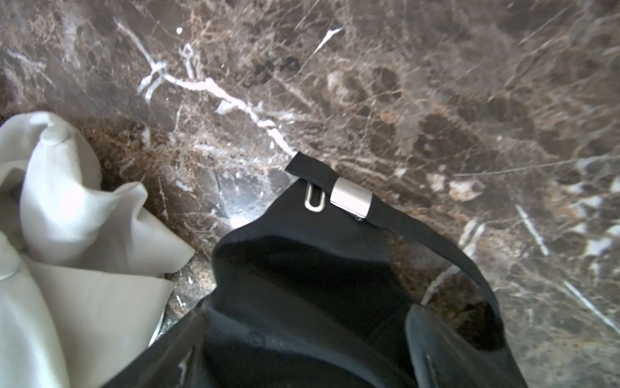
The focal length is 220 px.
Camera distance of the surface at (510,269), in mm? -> 125 mm.
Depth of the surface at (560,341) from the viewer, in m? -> About 0.126 m from the camera.
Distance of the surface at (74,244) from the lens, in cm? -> The surface at (74,244) sits about 13.5 cm away.
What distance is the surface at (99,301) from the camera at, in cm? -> The surface at (99,301) sits about 13.3 cm away.
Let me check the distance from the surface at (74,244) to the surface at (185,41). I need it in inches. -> Close to 5.5 in.
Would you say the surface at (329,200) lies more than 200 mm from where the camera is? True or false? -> false
